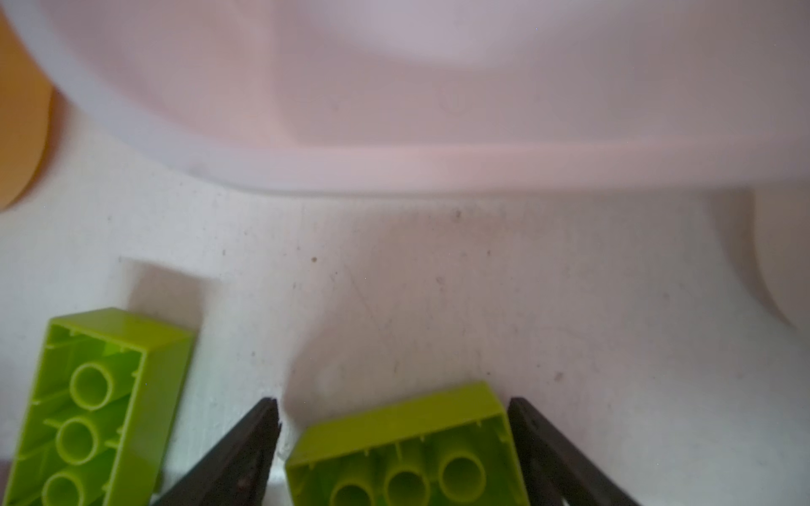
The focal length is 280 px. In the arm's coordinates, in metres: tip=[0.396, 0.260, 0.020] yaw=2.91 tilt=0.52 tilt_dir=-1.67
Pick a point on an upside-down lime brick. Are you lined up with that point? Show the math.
Upside-down lime brick: at (408, 456)
Spot straight below the gripper: (386, 412)
Offset right in the picture: about 0.007 m
Offset up in the picture: about -0.005 m
Picture right, in the arm's axes = (cos(yaw), sin(yaw)) = (cos(2.91), sin(2.91)) = (-0.973, 0.230)
Picture up, in the arm's axes = (-sin(yaw), cos(yaw)) = (-0.230, -0.973)
Move = offset right * picture right + offset up * picture up = 0.007 * (-0.973, 0.230) + (-0.005) * (-0.230, -0.973) = (-0.006, 0.006) m
New position = tip + move = (0.396, 0.260) + (-0.006, 0.006) = (0.390, 0.266) m
Length of the move = sqrt((-0.006)^2 + 0.006^2) = 0.008 m
Lined up (within 0.02 m)? 0.008 < 0.02, so yes
